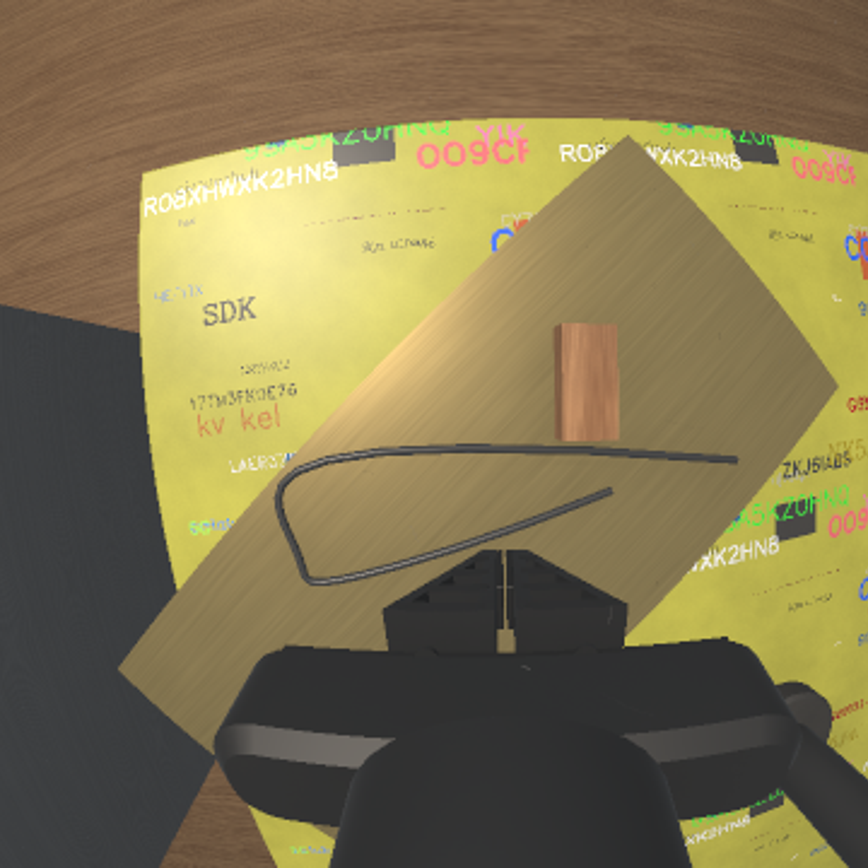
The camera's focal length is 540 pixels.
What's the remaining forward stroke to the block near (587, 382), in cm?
11.5 centimetres
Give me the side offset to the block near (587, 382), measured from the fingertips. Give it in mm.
right 42 millimetres
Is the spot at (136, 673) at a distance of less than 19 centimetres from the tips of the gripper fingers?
no
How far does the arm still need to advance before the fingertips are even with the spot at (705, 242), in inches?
6.3 inches
